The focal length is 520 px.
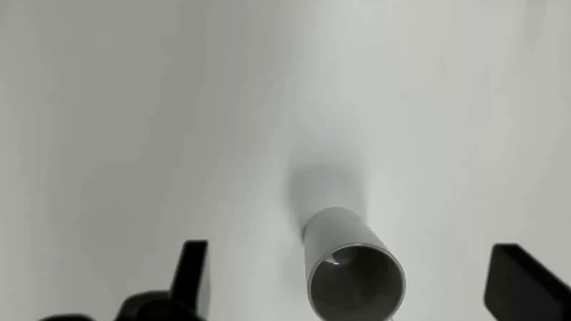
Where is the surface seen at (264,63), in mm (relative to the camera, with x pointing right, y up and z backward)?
(-21, 94, -517)

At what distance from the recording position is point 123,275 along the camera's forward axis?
0.558 m

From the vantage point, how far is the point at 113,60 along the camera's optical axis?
0.507 meters

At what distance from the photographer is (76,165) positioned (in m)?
0.528

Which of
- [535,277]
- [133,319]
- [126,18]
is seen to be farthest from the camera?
[126,18]

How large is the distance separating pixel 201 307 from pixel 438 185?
460mm

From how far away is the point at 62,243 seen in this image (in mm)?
545

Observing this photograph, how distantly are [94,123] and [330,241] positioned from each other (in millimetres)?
264

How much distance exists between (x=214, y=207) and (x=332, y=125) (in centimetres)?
15.0

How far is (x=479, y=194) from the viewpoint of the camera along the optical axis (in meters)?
0.562

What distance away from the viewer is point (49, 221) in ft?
1.769

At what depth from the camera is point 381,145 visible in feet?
1.782

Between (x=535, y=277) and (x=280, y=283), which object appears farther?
(x=280, y=283)

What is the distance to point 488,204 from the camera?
56.5cm

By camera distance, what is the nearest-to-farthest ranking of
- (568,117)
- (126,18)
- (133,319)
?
(133,319)
(126,18)
(568,117)

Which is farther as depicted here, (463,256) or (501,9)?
(463,256)

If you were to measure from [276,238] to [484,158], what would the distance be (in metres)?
0.230

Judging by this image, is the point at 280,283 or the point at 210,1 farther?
the point at 280,283

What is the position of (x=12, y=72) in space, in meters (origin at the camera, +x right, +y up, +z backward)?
(-0.268, 0.086, -0.503)

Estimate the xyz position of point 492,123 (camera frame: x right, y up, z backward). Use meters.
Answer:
(0.208, 0.037, -0.545)

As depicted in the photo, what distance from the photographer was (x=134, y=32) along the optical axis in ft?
1.649

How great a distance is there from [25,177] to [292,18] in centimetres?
31.5

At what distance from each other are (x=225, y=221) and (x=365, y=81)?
0.667 feet
